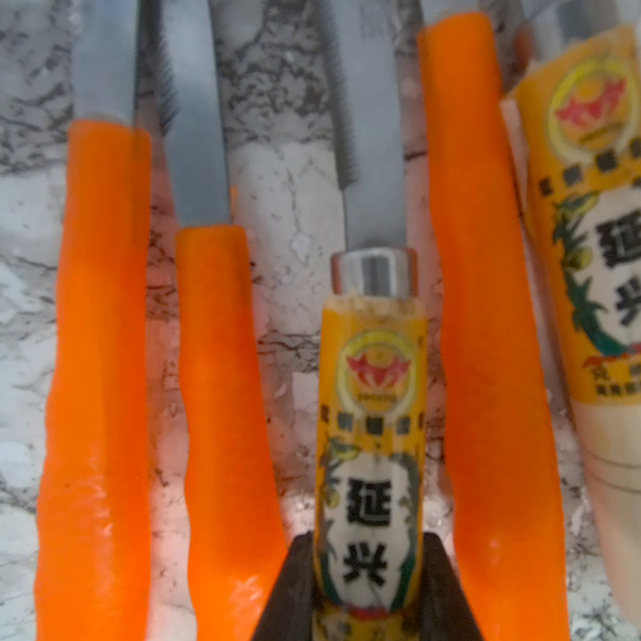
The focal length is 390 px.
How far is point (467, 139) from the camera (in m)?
0.075
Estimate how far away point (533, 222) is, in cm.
7.8
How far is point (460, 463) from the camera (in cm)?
8.4
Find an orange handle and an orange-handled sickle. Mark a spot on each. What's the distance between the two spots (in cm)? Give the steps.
Orange handle: pixel (501, 456), depth ≈ 8.0 cm
Orange-handled sickle: pixel (237, 535), depth ≈ 9.7 cm
Offset across the image ≈ 6.4 cm
Depth offset = 9.7 − 8.0 = 1.7 cm
Straight-line distance = √(offset across the image² + depth offset²) = √(6.4² + 1.7²) = 6.6 cm
